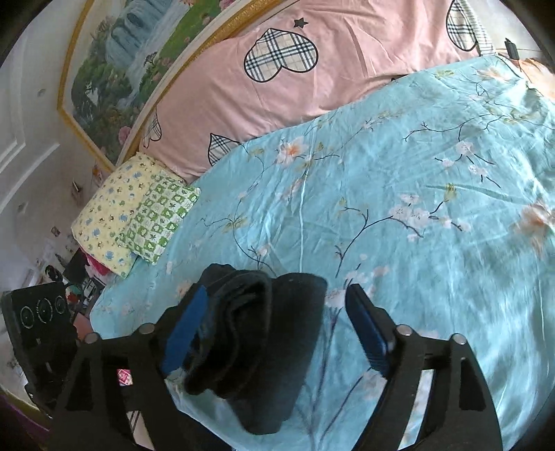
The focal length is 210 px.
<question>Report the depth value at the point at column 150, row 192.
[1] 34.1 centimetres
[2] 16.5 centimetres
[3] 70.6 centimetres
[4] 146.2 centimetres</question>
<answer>3</answer>
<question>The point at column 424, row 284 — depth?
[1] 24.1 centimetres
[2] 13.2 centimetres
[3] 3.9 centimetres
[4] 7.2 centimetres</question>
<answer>2</answer>
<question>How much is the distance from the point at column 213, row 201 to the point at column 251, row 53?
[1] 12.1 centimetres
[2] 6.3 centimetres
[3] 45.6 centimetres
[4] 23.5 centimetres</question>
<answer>3</answer>
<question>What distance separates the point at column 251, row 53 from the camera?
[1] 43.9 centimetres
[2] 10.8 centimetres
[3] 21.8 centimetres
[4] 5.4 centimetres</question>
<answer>1</answer>
